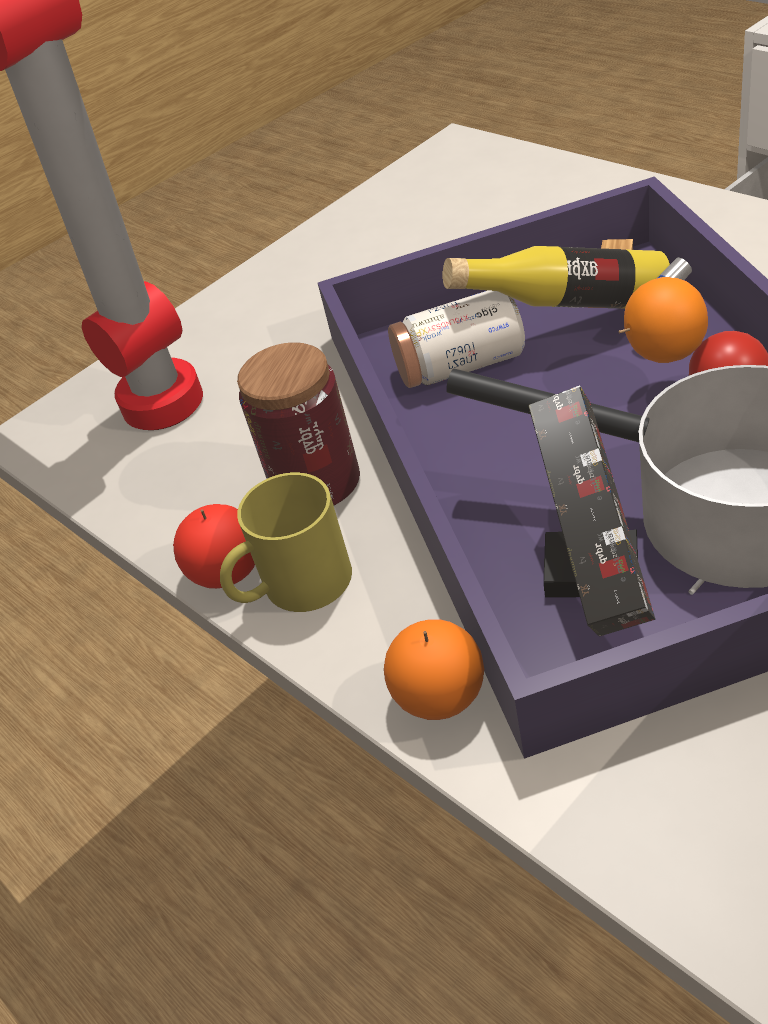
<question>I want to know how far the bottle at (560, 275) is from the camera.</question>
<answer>Approximately 106.3 centimeters.</answer>
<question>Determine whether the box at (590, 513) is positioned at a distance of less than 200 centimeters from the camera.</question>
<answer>Yes.</answer>
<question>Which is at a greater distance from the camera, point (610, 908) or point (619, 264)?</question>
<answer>Point (619, 264).</answer>
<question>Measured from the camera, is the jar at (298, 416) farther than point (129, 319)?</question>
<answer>No.</answer>
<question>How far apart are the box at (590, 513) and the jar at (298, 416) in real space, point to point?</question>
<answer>Approximately 27.4 centimeters.</answer>
